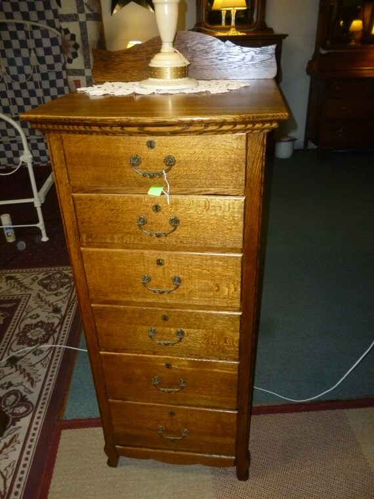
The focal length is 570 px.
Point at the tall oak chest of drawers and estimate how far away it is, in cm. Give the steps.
Position in the image: (166, 260)
Endpoints: (153, 96), (183, 461)
Size in pixels = sqrt((183 - 153)^2 + (461 - 96)^2) = 366 px
Physical size: about 101.0 cm
Distance = focal length * physical size / size in pixels = 570 * 101.0 / 366 = 157.3 cm
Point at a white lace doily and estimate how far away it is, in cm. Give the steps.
Position in the image: (139, 90)
Endpoints: (79, 90), (248, 85)
Size in pixels = sqrt((248 - 79)^2 + (90 - 85)^2) = 169 px
Physical size: about 50.4 cm
Distance = focal length * physical size / size in pixels = 570 * 50.4 / 169 = 170.0 cm
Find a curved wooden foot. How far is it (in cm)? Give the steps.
Position in the image: (243, 467)
Endpoints: (241, 480), (246, 453)
Size in pixels = sqrt((246 - 241)^2 + (480 - 453)^2) = 27 px
Physical size: about 9.2 cm
Distance = focal length * physical size / size in pixels = 570 * 9.2 / 27 = 194.2 cm
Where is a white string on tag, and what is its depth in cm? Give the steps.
Position in the image: (168, 190)
Endpoints: (164, 170), (168, 203)
Size in pixels = sqrt((168 - 164)^2 + (203 - 170)^2) = 33 px
Physical size: about 8.8 cm
Distance = focal length * physical size / size in pixels = 570 * 8.8 / 33 = 152.0 cm
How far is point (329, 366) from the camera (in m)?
2.403
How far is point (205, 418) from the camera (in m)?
1.810
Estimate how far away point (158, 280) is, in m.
1.600
